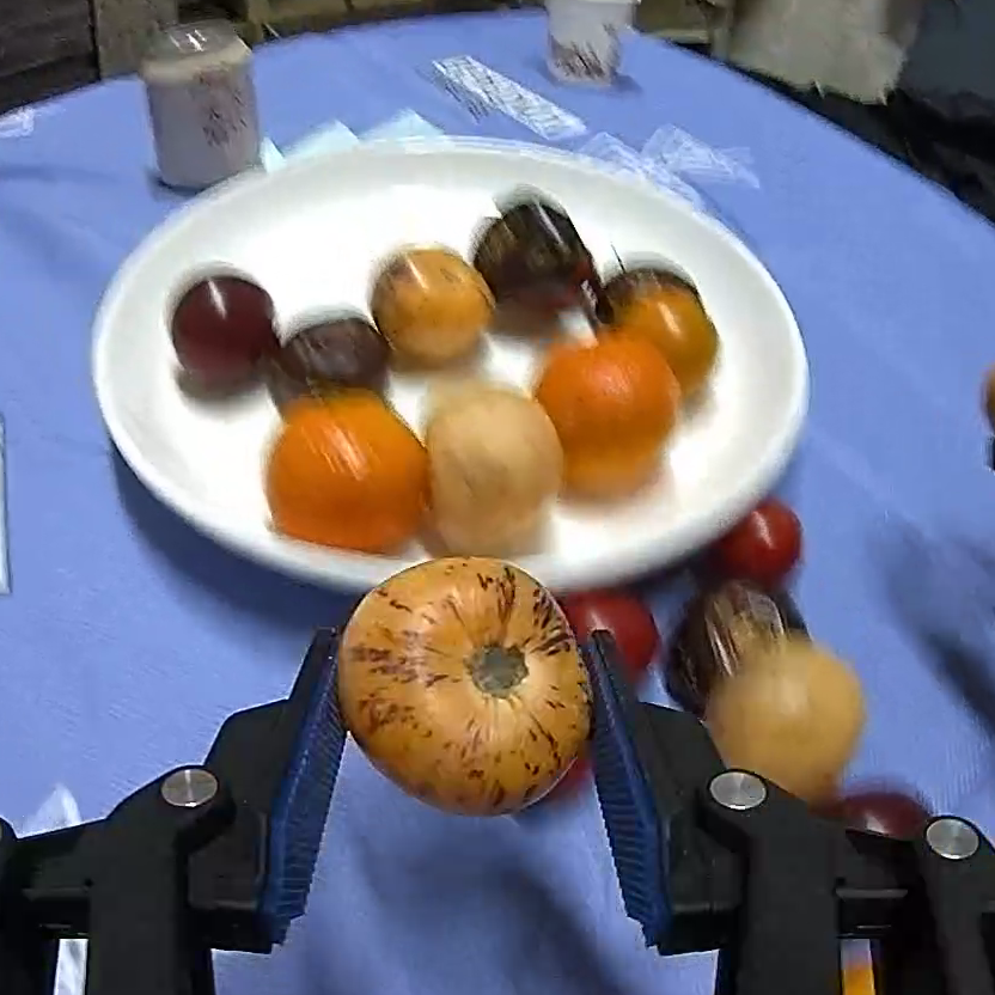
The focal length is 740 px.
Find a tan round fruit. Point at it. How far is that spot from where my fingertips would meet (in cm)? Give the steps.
Where the fingertips would meet: at (464, 656), depth ≈ 13.1 cm
Tan round fruit: at (459, 666), depth ≈ 9.9 cm
Ahead = object depth - fingertip depth = 9.9 - 13.1 = -3.2 cm
Right of the fingertips ≈ -0.1 cm
Down from the fingertips ≈ -0.7 cm
Straight-line distance = sqrt(ahead^2 + right^2 + down^2) = sqrt((-3.2)^2 + (-0.1)^2 + (-0.7)^2) = 3.3 cm
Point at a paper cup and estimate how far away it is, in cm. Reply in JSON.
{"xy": [592, 13], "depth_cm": 47.4}
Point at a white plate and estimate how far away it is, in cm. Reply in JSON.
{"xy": [306, 230], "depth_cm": 32.0}
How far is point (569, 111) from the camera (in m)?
0.482
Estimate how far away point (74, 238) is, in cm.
35.3
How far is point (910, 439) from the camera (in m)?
0.261
